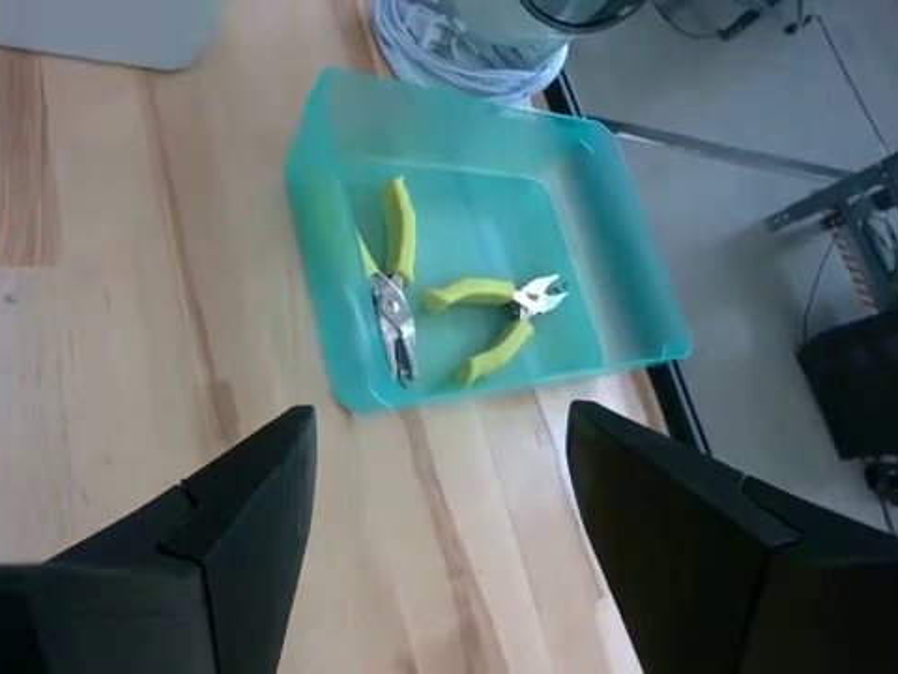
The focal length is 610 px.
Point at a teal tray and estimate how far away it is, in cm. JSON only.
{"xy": [623, 298], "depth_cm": 46.2}
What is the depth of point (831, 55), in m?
4.061
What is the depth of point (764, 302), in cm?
245.7
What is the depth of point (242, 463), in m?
0.081
